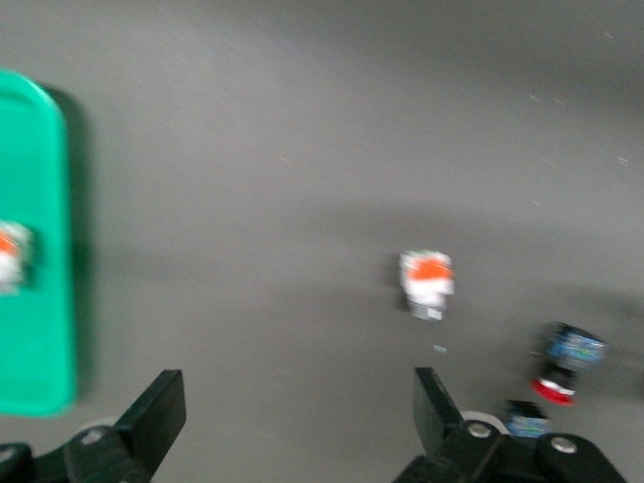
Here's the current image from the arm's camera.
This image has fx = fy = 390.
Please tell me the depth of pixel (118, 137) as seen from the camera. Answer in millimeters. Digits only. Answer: 357
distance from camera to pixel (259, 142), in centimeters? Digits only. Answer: 36
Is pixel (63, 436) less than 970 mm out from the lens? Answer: yep
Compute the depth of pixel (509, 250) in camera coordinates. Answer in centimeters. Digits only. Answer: 39
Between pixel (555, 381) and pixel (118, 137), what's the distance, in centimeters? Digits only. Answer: 49
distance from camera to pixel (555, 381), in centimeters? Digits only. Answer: 40
